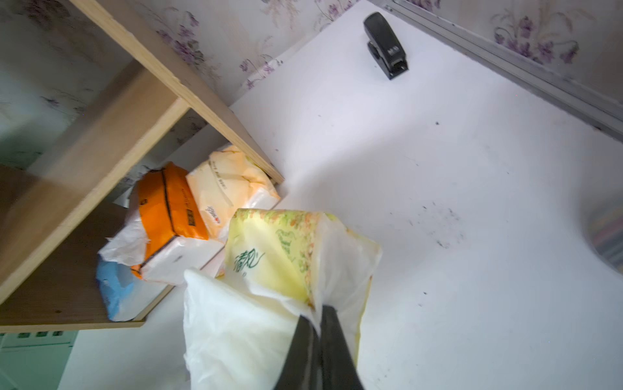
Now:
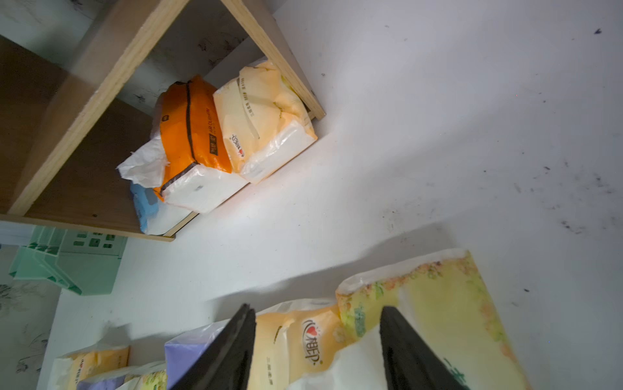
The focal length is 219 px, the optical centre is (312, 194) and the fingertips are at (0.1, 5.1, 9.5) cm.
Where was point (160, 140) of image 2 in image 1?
[140, 221]
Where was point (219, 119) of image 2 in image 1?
[194, 196]
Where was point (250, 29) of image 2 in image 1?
[213, 122]
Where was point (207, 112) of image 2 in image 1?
[182, 191]
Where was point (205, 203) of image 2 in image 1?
[183, 272]
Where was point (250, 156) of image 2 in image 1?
[225, 222]
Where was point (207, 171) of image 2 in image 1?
[187, 241]
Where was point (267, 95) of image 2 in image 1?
[236, 171]
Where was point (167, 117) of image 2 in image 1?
[146, 201]
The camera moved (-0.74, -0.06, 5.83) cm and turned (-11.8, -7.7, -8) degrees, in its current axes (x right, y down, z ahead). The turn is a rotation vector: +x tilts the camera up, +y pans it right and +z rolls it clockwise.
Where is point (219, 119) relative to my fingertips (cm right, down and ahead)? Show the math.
Match in image 1: (194, 196)
Lens distortion: small, but non-square pixels can throw off triangulation
Depth: about 25.2 cm
Right of the camera: about -10.7 cm
Down from the camera: about -8.0 cm
Offset = (right, down, depth) - fingertips = (-10.7, -8.0, 25.2) - (0.1, 5.1, 9.5) = (-10.8, -13.1, 15.7) cm
Between the fingers? no
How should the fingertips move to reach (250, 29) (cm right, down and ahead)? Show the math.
Match in image 1: (213, 122)
Lens distortion: small, but non-square pixels can throw off triangulation
Depth: about 17.5 cm
Right of the camera: about -5.0 cm
Down from the camera: about -12.3 cm
Offset = (right, down, depth) - fingertips = (-5.0, -12.3, 17.5) - (0.1, 5.1, 9.5) = (-5.1, -17.4, 8.0) cm
Between the fingers? no
